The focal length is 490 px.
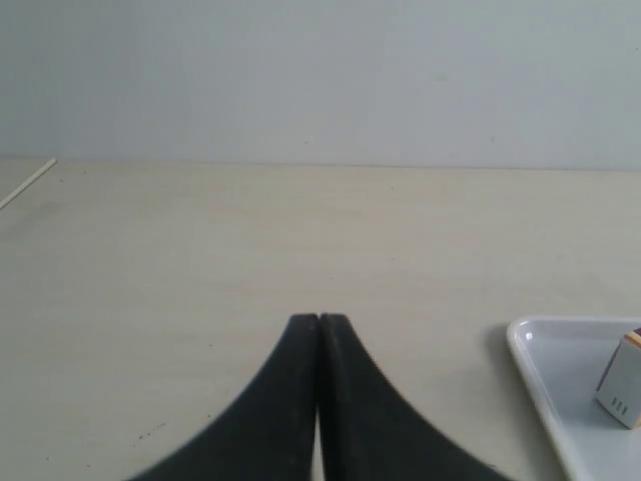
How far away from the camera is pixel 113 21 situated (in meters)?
0.593

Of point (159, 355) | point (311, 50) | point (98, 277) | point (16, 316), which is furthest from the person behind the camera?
point (311, 50)

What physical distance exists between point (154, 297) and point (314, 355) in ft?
1.243

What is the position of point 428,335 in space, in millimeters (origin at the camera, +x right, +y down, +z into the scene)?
(89, 95, 400)

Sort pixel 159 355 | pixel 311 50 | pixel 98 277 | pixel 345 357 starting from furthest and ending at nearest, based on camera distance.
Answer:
pixel 311 50 → pixel 98 277 → pixel 159 355 → pixel 345 357

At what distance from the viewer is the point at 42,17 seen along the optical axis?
59.2 centimetres

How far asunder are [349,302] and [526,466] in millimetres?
184

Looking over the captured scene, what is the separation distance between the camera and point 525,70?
0.613 metres

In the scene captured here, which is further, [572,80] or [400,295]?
[572,80]

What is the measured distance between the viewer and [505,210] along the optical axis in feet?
1.916

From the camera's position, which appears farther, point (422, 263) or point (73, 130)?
point (73, 130)

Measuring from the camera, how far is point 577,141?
0.664m

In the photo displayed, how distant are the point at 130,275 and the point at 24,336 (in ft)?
0.328

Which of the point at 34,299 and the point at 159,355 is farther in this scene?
the point at 34,299

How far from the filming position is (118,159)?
2.300 ft

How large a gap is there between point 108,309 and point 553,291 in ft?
1.295

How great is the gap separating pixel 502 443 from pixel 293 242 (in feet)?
0.911

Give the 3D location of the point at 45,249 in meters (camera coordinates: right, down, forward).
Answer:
(-0.279, 0.031, 0.509)

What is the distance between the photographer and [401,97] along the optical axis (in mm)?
638

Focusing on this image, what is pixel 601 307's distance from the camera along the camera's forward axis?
43.2cm

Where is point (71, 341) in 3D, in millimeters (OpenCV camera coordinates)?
(-196, 97, 394)

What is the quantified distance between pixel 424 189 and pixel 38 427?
0.474 m

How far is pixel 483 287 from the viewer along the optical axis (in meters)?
0.456
